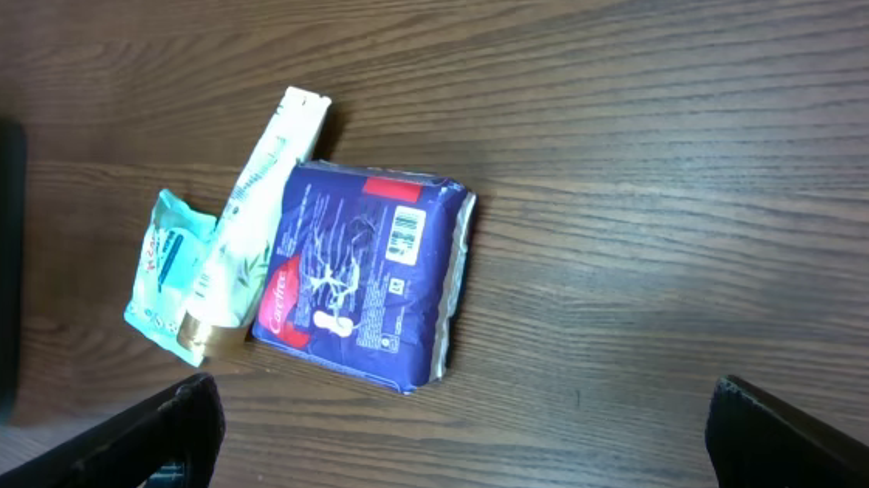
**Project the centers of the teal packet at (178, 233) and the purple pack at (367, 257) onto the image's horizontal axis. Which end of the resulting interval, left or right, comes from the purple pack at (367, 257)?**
Right

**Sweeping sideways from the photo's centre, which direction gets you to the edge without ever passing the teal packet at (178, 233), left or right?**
Right

